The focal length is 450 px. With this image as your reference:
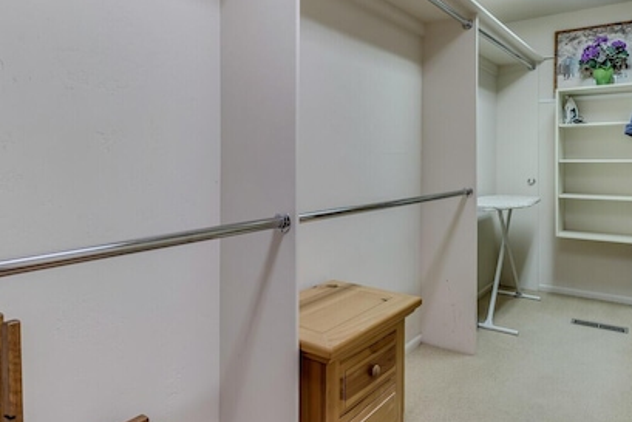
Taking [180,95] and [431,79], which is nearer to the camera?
[180,95]

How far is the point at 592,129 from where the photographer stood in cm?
417

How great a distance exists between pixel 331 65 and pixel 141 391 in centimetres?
162

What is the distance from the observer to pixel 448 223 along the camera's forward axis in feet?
10.1

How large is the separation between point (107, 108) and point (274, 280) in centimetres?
73

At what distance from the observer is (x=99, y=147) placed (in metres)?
1.23

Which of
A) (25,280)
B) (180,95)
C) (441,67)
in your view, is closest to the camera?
(25,280)

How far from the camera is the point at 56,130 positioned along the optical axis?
3.70 feet

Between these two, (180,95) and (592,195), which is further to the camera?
(592,195)

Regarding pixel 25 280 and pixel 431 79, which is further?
pixel 431 79

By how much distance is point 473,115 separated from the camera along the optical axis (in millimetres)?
2909

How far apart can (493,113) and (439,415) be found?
3.12 metres

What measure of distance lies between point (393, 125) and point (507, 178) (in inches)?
90.7

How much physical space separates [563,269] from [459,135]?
2250 mm

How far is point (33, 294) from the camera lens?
44.1 inches

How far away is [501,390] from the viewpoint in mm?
2604

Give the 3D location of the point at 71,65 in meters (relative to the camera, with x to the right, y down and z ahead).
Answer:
(-0.65, -0.39, 1.15)

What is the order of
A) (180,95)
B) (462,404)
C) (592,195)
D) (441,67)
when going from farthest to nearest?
(592,195)
(441,67)
(462,404)
(180,95)

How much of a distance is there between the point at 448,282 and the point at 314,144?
152 cm

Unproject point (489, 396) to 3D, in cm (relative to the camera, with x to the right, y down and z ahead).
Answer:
(90, 96, 254)

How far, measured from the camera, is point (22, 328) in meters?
1.10

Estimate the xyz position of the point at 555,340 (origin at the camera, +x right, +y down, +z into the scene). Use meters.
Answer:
(1.63, 0.88, 3.33)

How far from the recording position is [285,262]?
57.7 inches
